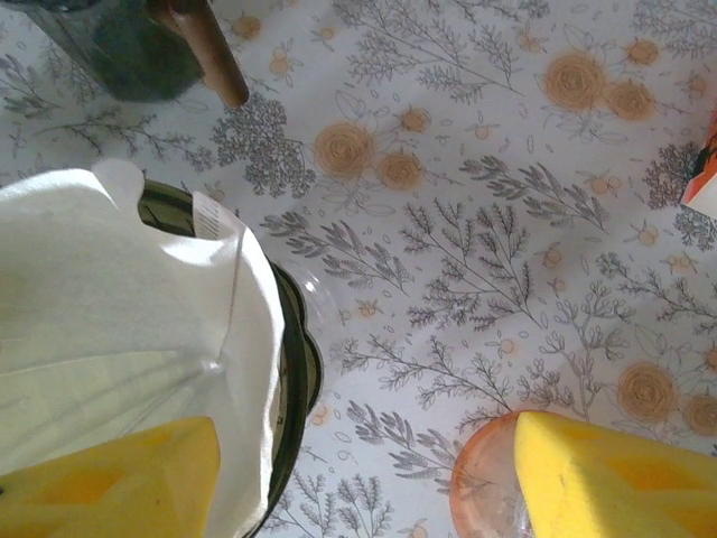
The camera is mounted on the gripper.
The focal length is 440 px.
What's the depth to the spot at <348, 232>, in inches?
11.8 inches
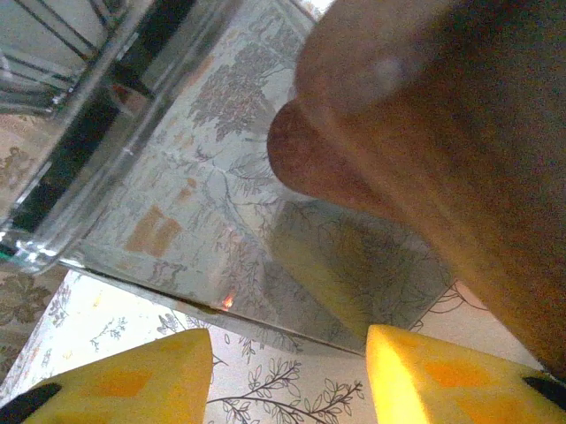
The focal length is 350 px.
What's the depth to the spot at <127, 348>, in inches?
8.5 inches
